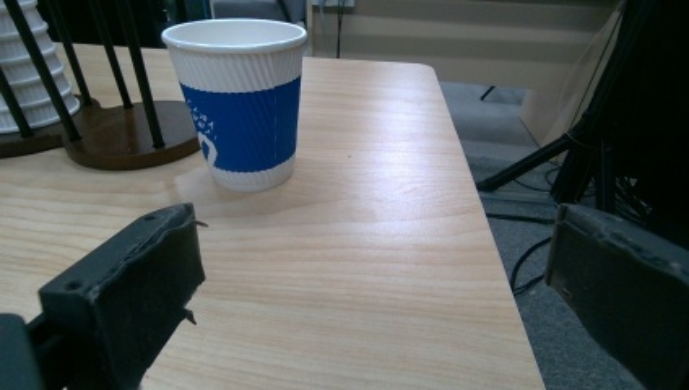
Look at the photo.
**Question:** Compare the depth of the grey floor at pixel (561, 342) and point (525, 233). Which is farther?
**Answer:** Point (525, 233)

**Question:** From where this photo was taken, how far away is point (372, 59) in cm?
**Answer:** Approx. 151.9cm

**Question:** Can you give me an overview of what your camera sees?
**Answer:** I see a light wood-grain table with a white and blue paper cup standing on it, next to a dark round-based rack that holds more white cups. My two dark gripper fingers are in the foreground. Beyond the table there is a grey floor with cables and the black legs of a stand.

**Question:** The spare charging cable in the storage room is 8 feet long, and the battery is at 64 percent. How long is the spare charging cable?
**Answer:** 8 feet

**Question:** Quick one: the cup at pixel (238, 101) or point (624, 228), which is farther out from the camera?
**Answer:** The cup at pixel (238, 101)

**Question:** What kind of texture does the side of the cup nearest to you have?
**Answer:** Vertical ridges

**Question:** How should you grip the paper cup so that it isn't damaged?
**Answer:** Gently around its sides, without squeezing hard

